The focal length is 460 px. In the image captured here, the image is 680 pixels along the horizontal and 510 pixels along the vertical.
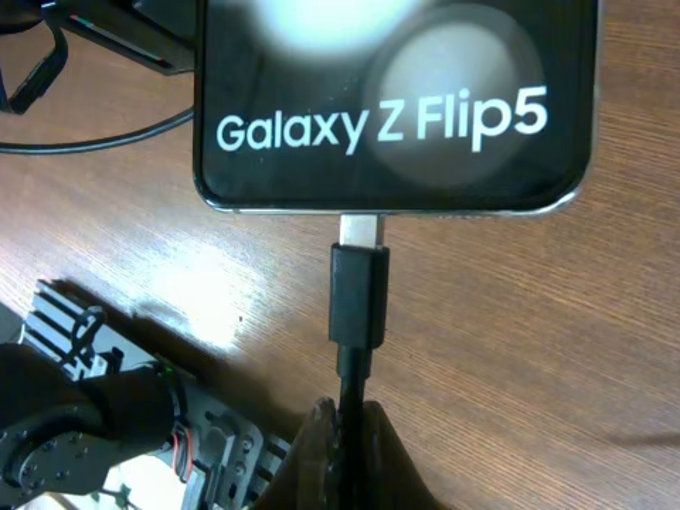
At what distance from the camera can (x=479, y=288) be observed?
10.97 inches

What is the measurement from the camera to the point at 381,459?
0.067 meters

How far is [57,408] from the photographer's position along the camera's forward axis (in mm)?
253

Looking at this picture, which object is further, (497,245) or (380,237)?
(497,245)

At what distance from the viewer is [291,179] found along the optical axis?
0.082 metres

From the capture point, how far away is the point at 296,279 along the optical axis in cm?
34.0

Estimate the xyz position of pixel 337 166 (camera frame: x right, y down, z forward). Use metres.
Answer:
(0.000, -0.015, 0.078)

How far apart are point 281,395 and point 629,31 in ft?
1.050

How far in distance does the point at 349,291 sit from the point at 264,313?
10.75 inches

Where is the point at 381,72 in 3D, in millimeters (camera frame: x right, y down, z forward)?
(7, -30, 74)

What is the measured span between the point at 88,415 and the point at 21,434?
0.039m

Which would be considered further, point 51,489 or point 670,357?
point 51,489

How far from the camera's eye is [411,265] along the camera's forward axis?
0.300m

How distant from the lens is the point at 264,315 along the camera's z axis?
0.352 meters

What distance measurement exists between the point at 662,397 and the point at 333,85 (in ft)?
0.824

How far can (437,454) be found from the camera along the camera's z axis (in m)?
0.285

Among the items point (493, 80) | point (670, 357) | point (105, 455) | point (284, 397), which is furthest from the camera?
point (284, 397)

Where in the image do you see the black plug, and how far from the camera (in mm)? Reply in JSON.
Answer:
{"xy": [359, 289], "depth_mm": 87}
